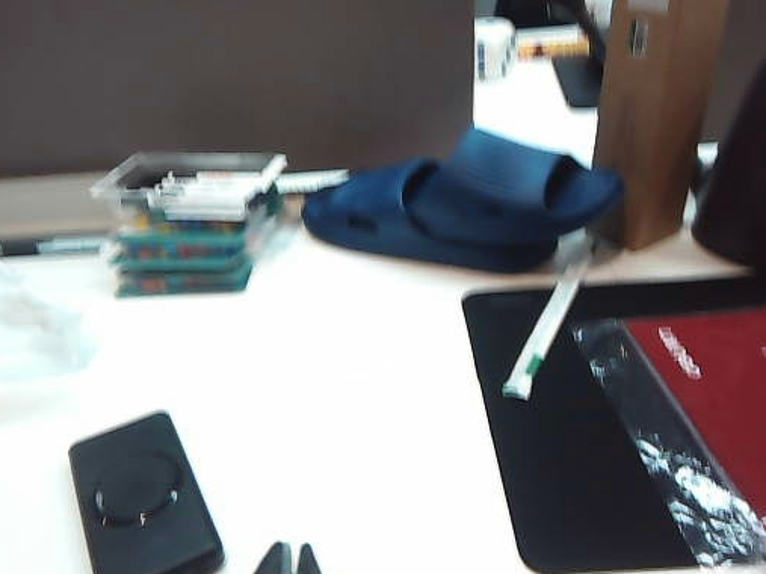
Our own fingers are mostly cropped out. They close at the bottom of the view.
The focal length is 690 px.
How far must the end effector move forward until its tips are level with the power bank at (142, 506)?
approx. 22 centimeters
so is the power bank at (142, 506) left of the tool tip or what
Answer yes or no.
yes
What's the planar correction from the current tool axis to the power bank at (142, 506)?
12 centimeters to the left / 25 centimeters down
